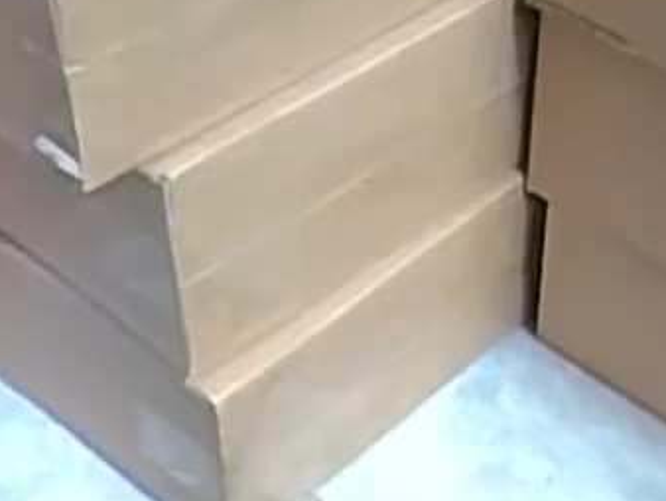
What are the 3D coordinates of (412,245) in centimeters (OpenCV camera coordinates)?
(4.1, -0.3, 77.0)

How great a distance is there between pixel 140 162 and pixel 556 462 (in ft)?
1.070

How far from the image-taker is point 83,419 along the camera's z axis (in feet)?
2.751

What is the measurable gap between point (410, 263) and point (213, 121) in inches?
6.88

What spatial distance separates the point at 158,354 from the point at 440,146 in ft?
0.579

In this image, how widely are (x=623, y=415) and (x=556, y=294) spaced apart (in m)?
0.079

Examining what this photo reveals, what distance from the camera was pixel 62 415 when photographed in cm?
84.7

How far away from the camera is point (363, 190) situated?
727mm

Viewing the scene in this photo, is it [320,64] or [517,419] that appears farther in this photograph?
[517,419]

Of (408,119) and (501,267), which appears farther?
(501,267)

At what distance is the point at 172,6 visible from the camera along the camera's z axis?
596 millimetres

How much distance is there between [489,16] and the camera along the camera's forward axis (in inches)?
28.95

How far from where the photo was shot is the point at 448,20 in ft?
2.347

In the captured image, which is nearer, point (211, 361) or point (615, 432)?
point (211, 361)

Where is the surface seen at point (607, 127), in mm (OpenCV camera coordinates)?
(141, -63, 763)

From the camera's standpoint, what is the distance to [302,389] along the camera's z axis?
31.19 inches

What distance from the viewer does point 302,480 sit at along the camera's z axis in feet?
2.678

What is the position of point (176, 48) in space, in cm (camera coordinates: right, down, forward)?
(-6.5, -8.3, 61.1)

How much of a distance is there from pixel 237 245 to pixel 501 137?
0.173 meters

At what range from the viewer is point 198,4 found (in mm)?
602

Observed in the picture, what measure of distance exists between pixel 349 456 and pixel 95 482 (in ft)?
0.471
